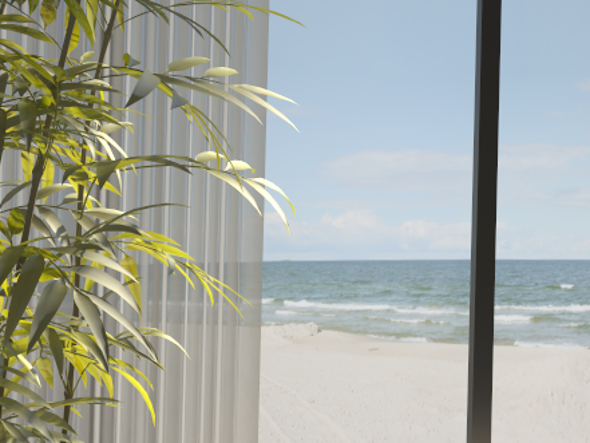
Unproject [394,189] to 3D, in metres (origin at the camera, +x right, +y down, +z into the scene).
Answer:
(1.23, -0.40, 14.68)

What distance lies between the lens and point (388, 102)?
48.0 ft

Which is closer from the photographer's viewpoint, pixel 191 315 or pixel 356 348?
pixel 191 315

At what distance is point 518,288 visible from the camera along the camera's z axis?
48.3ft

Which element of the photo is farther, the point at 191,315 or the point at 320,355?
the point at 320,355

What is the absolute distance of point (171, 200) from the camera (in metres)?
3.96

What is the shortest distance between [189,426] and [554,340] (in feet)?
37.2

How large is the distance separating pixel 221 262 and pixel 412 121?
430 inches

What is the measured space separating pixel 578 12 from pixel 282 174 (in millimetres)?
4234

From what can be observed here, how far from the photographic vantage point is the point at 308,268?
1463 centimetres

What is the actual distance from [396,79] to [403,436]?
14.6ft

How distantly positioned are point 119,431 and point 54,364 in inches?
12.1

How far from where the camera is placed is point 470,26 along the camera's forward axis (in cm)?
1463

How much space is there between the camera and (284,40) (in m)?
14.5

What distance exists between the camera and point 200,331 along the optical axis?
3951 millimetres

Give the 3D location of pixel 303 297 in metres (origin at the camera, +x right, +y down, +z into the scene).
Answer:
(0.11, 0.93, 14.63)

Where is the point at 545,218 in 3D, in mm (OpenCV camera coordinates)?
(3140, -31, 14676)

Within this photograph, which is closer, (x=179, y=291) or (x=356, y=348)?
(x=179, y=291)

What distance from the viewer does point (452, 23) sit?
48.0 ft

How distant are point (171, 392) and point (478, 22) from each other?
1.70 metres

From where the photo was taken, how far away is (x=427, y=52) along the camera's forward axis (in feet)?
48.0
